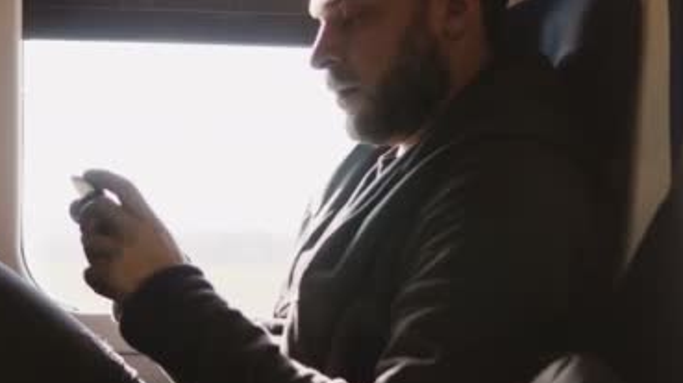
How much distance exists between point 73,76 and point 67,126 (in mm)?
79

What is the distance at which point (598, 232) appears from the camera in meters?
1.21

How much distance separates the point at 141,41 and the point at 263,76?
0.62 feet

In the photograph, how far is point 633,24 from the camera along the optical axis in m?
1.28

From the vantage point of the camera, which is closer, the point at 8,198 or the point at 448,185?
the point at 448,185

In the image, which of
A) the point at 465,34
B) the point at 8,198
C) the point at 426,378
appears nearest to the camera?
the point at 426,378

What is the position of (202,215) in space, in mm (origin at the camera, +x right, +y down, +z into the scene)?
(-211, 37, 1883)

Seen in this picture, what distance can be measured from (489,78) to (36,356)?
62 cm

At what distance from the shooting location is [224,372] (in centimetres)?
114

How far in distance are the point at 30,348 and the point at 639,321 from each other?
71 centimetres

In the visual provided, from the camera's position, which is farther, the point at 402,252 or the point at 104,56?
the point at 104,56

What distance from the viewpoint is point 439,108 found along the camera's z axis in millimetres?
1394

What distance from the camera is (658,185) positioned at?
1.29 meters

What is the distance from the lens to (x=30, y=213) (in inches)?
69.4

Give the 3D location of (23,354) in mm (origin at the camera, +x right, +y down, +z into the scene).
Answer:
(-375, 192, 1449)

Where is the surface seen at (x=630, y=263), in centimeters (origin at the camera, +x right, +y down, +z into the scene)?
(29, 7, 124)

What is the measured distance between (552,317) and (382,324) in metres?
0.18

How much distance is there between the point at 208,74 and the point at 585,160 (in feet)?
2.30

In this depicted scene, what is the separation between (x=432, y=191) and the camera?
1259mm

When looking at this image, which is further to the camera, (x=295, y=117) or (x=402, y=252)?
(x=295, y=117)

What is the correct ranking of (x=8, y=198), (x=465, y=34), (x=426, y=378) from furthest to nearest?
(x=8, y=198) → (x=465, y=34) → (x=426, y=378)

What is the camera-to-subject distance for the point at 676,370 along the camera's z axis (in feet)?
3.47

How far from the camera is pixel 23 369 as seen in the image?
1.44 m
